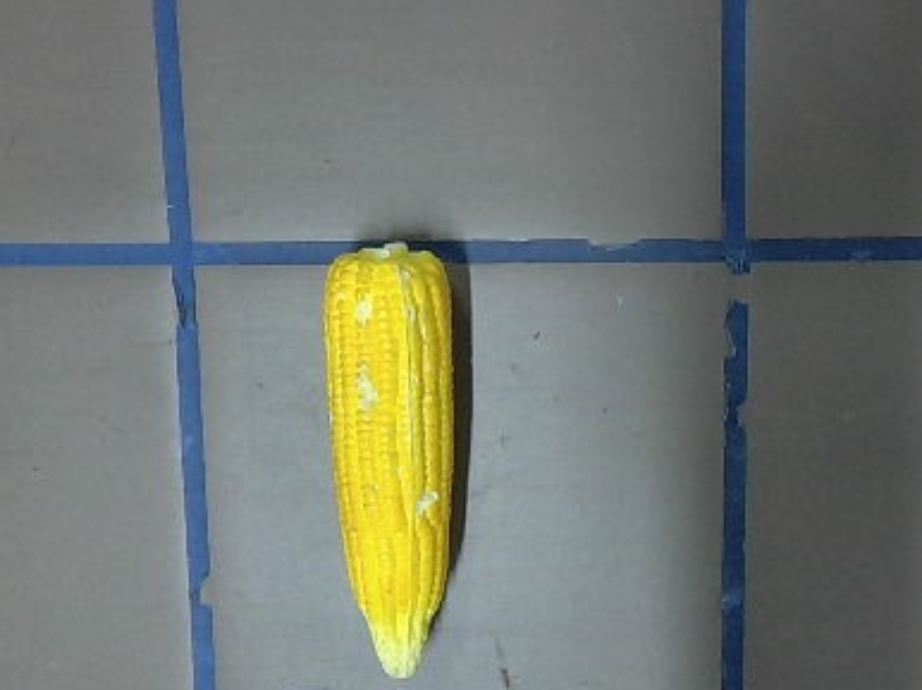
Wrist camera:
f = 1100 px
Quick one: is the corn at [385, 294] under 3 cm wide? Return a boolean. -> false
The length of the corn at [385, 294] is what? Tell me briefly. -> 18.9 cm or so.
